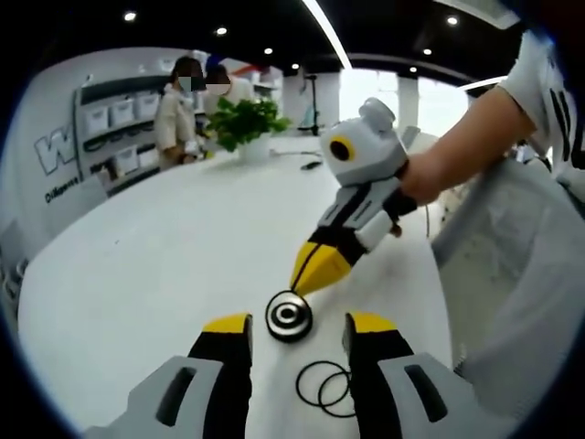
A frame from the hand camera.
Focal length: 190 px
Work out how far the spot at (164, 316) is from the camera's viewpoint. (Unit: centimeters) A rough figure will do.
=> approx. 17 centimeters
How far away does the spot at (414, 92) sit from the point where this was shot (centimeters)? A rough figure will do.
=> approx. 339 centimeters
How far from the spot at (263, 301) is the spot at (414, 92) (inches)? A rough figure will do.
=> approx. 218 inches
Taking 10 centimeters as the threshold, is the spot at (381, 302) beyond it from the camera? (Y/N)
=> Y
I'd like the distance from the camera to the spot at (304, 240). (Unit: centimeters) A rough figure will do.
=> approx. 30 centimeters
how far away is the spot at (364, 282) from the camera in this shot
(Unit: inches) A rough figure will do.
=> approx. 8 inches
